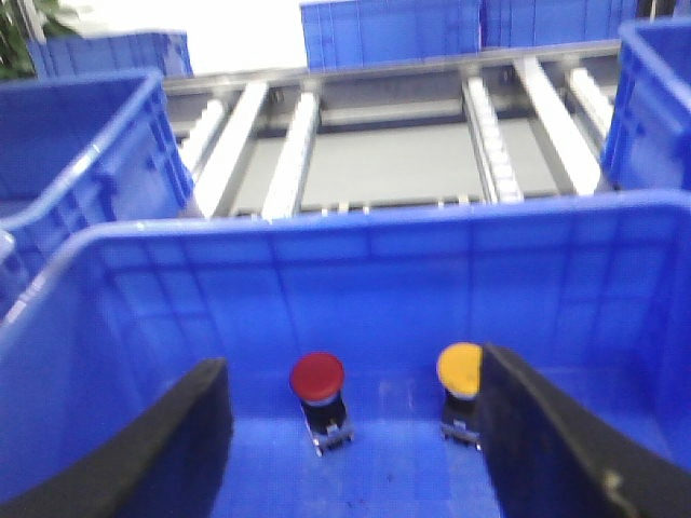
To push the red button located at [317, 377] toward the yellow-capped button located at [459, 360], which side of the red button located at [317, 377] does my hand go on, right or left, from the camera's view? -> left
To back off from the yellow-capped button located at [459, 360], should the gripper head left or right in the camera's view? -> left
